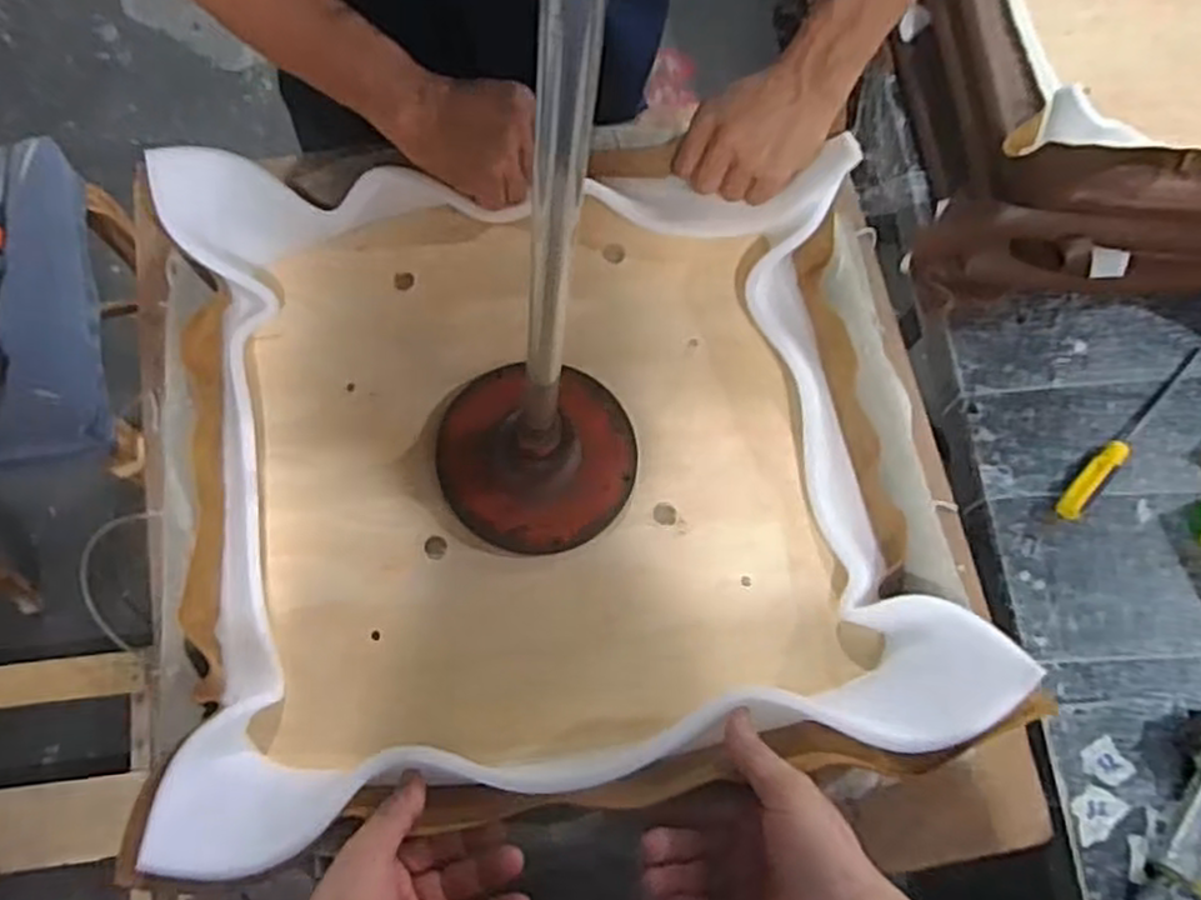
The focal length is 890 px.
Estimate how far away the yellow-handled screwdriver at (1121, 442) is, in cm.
101.7
